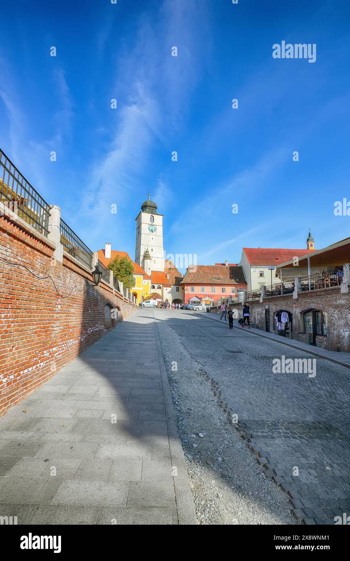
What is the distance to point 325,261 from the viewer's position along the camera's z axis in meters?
18.0

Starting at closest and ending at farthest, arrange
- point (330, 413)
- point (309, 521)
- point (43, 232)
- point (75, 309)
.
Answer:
point (309, 521), point (330, 413), point (43, 232), point (75, 309)

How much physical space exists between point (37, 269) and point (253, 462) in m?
5.46

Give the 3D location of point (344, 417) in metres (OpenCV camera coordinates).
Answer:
(3.40, 2.73, 5.36)

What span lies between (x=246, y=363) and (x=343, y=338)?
6506 mm

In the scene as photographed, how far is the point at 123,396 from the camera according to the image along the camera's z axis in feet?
19.2

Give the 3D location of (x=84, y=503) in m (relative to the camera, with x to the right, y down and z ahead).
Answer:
(-0.96, 2.35, 2.82)

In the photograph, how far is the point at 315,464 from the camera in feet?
12.4

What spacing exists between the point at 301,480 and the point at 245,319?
19.6 m

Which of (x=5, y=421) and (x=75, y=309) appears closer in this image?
(x=5, y=421)

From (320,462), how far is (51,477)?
360 cm

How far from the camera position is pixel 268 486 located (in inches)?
130

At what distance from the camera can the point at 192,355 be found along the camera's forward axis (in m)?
10.5

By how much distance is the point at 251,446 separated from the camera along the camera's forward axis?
419 centimetres

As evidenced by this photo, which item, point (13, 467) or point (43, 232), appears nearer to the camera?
point (13, 467)

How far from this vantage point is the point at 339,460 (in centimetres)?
388

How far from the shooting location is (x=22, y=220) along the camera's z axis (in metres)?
4.99

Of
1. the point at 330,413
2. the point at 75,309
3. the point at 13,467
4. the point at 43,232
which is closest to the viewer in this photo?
the point at 13,467

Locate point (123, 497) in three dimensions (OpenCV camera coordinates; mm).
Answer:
(-562, 2369, 2924)

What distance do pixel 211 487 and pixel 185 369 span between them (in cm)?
527

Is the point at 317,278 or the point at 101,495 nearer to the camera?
the point at 101,495

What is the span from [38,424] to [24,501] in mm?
1767

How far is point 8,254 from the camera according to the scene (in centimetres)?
474
